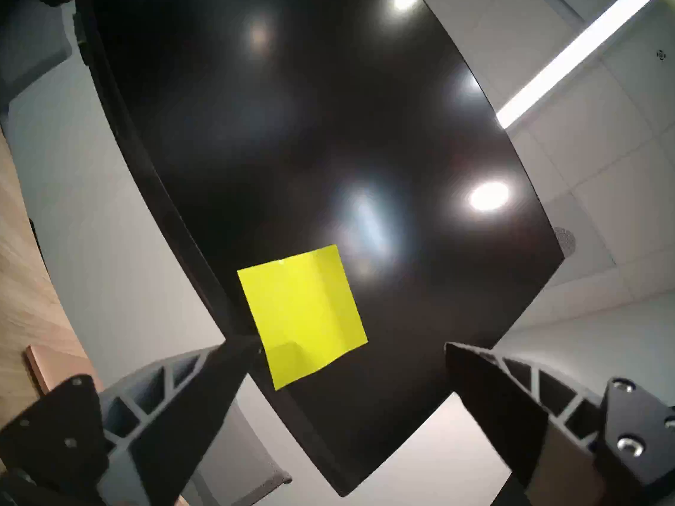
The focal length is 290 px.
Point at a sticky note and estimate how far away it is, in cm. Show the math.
Location: (300, 300)
Endpoints: (287, 258), (322, 367)
Size in the image = sqrt((322 - 287)^2 + (367 - 258)^2) = 114 px
True size: about 7.6 cm
Depth = focal length * true size / size in the image = 290 * 7.6 / 114 = 19.3 cm
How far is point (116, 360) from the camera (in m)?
1.831
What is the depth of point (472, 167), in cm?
28.2
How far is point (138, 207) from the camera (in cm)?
220.2
